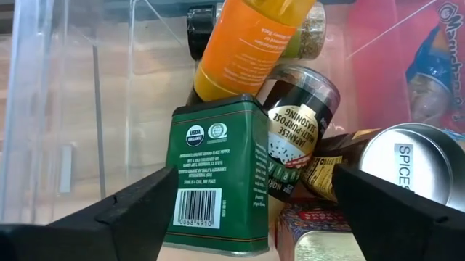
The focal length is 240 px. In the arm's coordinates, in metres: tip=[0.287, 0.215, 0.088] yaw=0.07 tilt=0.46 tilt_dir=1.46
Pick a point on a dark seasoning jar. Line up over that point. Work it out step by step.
Dark seasoning jar: at (300, 119)
Spot straight below the gripper: (237, 166)
Gap right in the picture ≈ 0.033 m
Gap up in the picture ≈ 0.031 m
Picture right, in the arm's axes = (cos(yaw), sin(yaw)) = (cos(0.07), sin(0.07)) = (0.998, 0.070)
Picture up, in the arm's axes = (-sin(yaw), cos(yaw)) = (-0.070, 0.998)
Move = gap right * picture right + gap up * picture up = 0.033 * (0.998, 0.070) + 0.031 * (-0.070, 0.998) = (0.031, 0.033) m
Goal = tip + move = (0.287, 0.215) + (0.031, 0.033) = (0.318, 0.248) m
Length of the move = sqrt(0.031^2 + 0.033^2) = 0.045 m
Lined up already (within 0.02 m)? 0.045 >= 0.02, so no
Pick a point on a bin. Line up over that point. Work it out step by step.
Bin: at (65, 124)
Spot straight below the gripper: (237, 166)
Gap right in the picture ≈ -0.149 m
Gap up in the picture ≈ 0.036 m
Picture right, in the arm's axes = (cos(yaw), sin(yaw)) = (cos(0.07), sin(0.07)) = (0.998, 0.070)
Picture up, in the arm's axes = (-sin(yaw), cos(yaw)) = (-0.070, 0.998)
Move = gap right * picture right + gap up * picture up = -0.149 * (0.998, 0.070) + 0.036 * (-0.070, 0.998) = (-0.151, 0.025) m
Goal = tip + move = (0.287, 0.215) + (-0.151, 0.025) = (0.136, 0.240) m
Length of the move = sqrt((-0.151)^2 + 0.025^2) = 0.153 m
Lined up already (within 0.02 m)? 0.153 >= 0.02, so no
